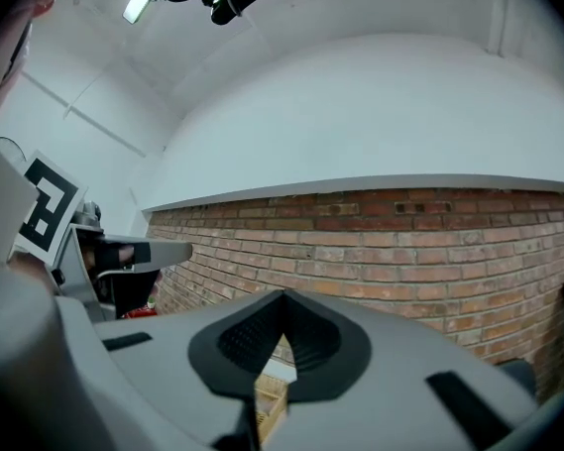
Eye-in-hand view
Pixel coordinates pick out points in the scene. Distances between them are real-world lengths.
Point (279, 193) is how far from point (292, 250)? Tell me briefly.
The 3D distance between point (292, 250) and point (279, 193) comes to 23.5 cm.

Which is at less depth: point (331, 225) or point (179, 198)? Answer in a sentence.
For point (331, 225) versus point (179, 198), closer to the camera is point (331, 225).

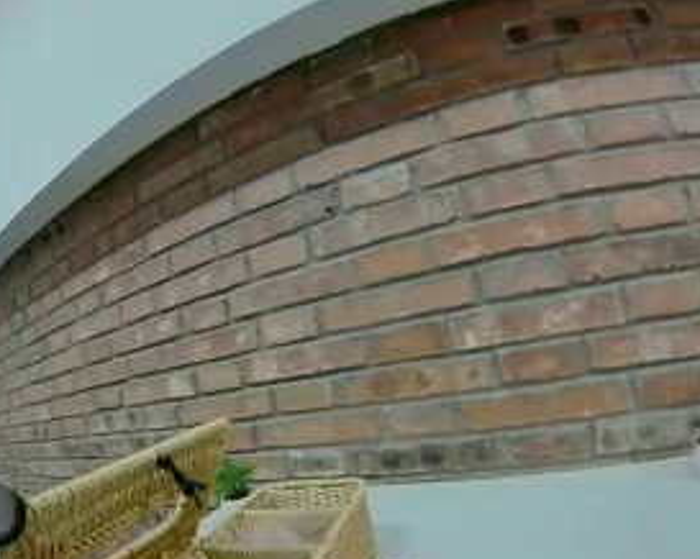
Point (603, 137) is how far from point (606, 83)? Tell me briefly.
The 3D distance between point (606, 83) and point (603, 137) comes to 8.1 cm.

Which is at less depth: point (606, 83) or point (134, 319)? Answer in a sentence.
For point (606, 83) versus point (134, 319), closer to the camera is point (606, 83).

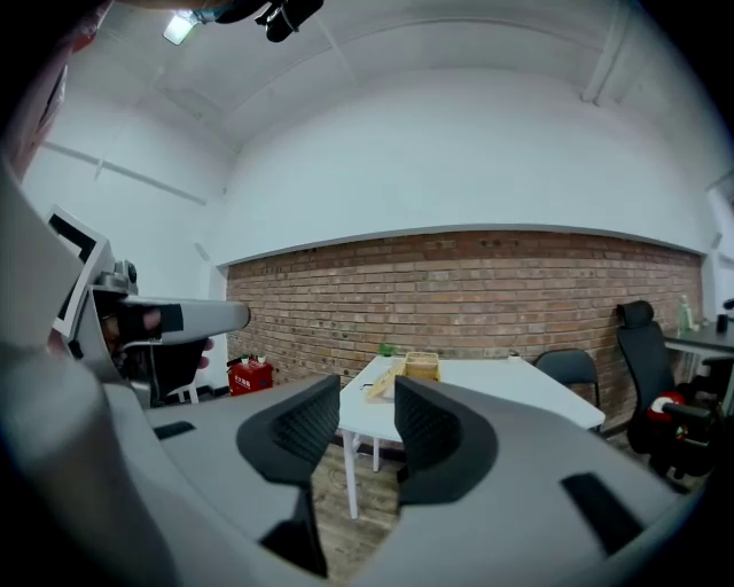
Point (244, 157) is how far from point (404, 397)? Tell me briefly.
The 3D distance between point (404, 397) and point (244, 157) comes to 264.3 cm.

Which is at less depth: point (327, 336) or point (404, 397)? Answer in a sentence.
For point (327, 336) versus point (404, 397), closer to the camera is point (404, 397).

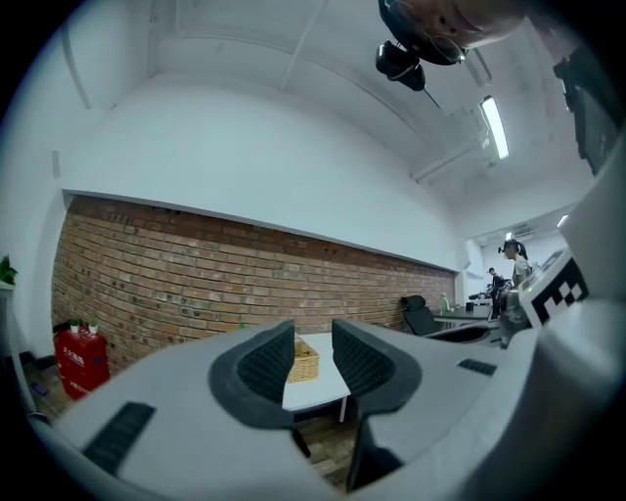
Point (309, 307) is how far from point (375, 235)? Tell me briefly.
The 3D distance between point (375, 235) and point (309, 307) comes to 79.2 cm.

Which is at less depth: point (269, 370) or point (209, 334)? Answer in a sentence.
For point (269, 370) versus point (209, 334), closer to the camera is point (269, 370).

